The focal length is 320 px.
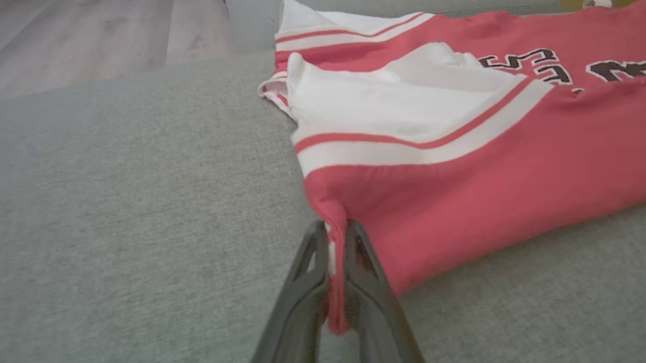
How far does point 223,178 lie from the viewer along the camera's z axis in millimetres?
159

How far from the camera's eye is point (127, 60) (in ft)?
4.05

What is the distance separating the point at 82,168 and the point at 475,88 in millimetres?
225

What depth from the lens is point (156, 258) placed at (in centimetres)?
12.7

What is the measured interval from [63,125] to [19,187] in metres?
0.06

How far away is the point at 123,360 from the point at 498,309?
126 millimetres

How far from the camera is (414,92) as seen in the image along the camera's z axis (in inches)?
7.52

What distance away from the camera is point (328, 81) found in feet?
0.67

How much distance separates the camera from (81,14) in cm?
168.5

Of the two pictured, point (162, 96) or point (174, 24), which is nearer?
point (162, 96)

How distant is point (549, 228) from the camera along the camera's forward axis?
12.8cm

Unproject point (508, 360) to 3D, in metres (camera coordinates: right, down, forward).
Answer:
(0.058, 0.057, 0.095)

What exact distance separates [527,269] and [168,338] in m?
0.13

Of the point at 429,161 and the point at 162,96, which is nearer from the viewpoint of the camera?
the point at 429,161

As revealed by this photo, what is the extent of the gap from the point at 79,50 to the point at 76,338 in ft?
5.30

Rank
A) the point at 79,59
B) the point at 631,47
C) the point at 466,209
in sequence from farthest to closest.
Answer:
the point at 79,59 → the point at 631,47 → the point at 466,209

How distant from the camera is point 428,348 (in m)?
0.10

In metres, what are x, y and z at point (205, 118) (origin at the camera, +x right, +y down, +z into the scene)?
(-0.070, -0.038, 0.201)

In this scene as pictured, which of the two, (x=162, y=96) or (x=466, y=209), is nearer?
(x=466, y=209)

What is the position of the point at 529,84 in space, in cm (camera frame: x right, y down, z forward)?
(12.5, -5.9, 19.3)

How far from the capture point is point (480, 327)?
0.10m

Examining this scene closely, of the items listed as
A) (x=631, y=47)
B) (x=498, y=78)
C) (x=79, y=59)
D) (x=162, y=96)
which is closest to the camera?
(x=498, y=78)

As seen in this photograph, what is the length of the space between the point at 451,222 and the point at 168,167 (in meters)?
0.14
